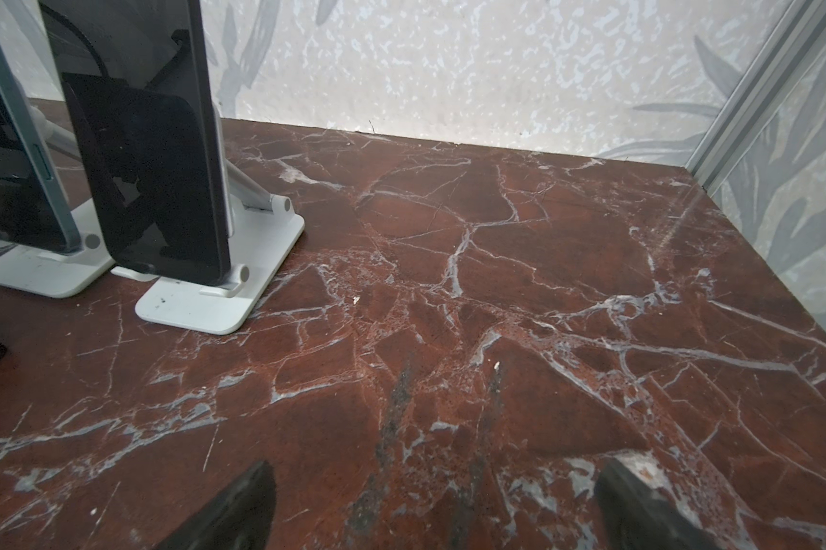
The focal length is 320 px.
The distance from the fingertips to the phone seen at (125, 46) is 21 cm.
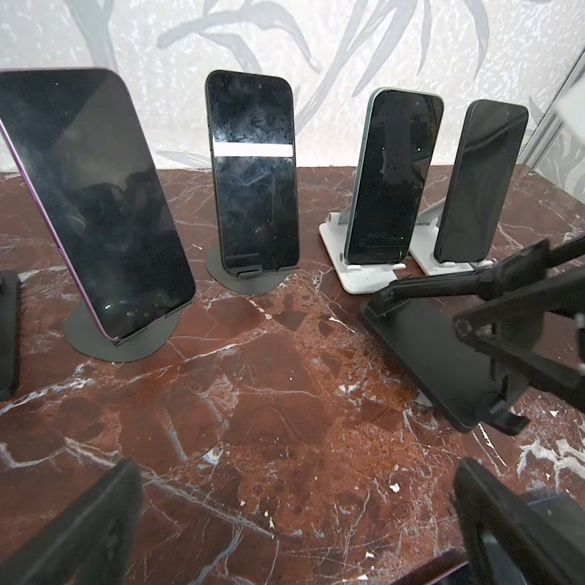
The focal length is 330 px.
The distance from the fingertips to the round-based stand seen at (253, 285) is 24 cm.
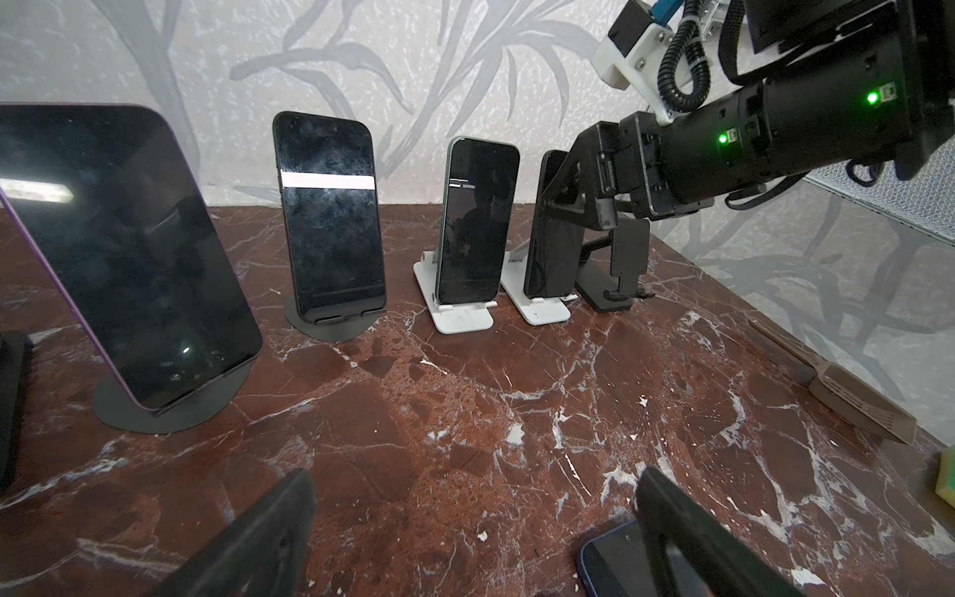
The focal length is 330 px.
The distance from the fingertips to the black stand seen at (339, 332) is 25 cm.
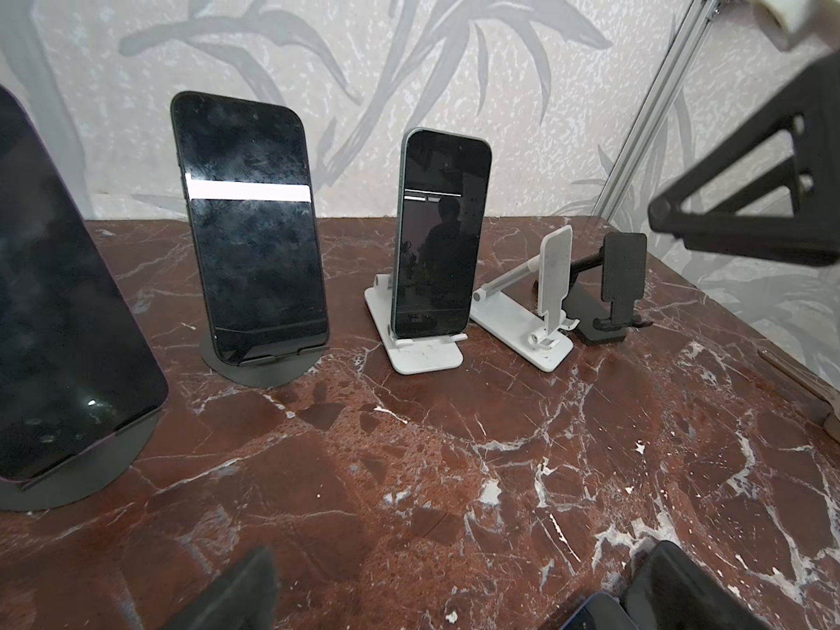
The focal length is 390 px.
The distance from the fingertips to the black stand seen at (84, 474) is 24 cm.
